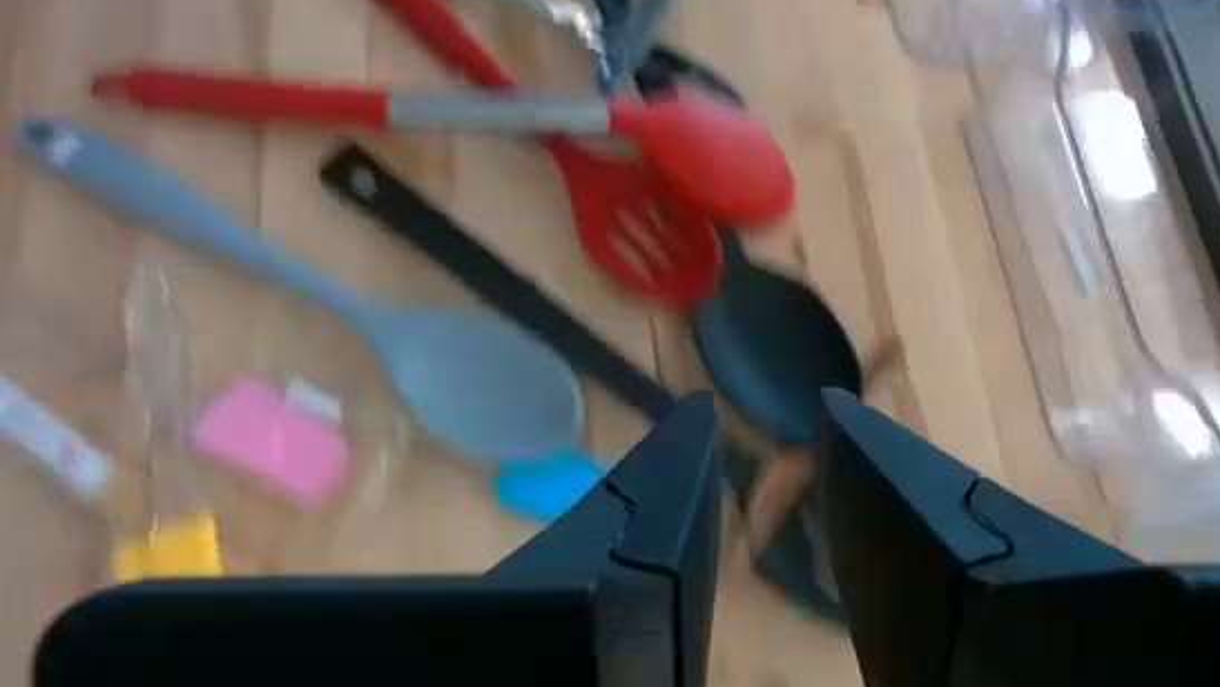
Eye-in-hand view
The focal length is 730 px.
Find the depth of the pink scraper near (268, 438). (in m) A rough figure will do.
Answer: 0.30 m.
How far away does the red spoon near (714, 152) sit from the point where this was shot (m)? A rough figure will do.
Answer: 0.36 m.
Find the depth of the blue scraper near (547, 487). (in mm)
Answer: 313 mm.
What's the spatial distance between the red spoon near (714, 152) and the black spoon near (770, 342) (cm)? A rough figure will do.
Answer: 10 cm.
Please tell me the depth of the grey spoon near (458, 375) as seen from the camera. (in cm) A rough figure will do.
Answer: 31 cm.
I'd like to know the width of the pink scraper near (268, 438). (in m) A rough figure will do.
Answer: 0.04 m.
